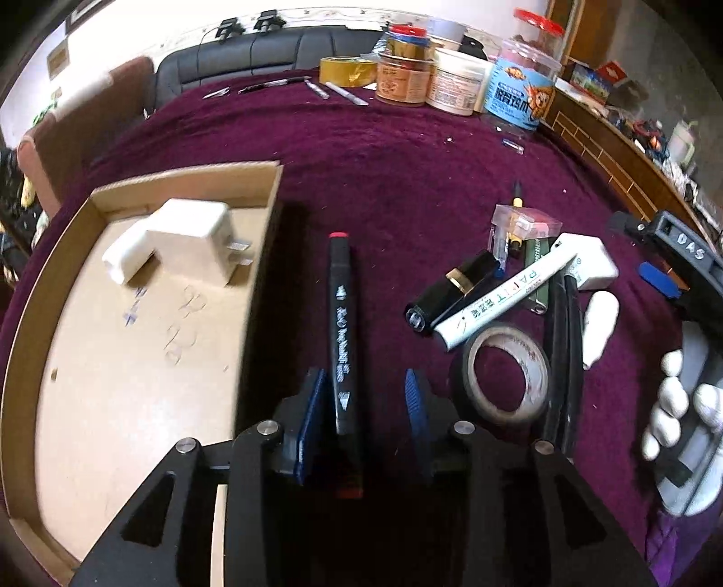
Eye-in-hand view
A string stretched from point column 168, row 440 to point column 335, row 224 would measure 0.170 m.
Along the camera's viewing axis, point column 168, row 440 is 0.101 m out.
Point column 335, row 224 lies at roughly 0.186 m from the camera.
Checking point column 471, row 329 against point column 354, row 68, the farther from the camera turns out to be point column 354, row 68.
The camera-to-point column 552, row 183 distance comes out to 0.271 m.
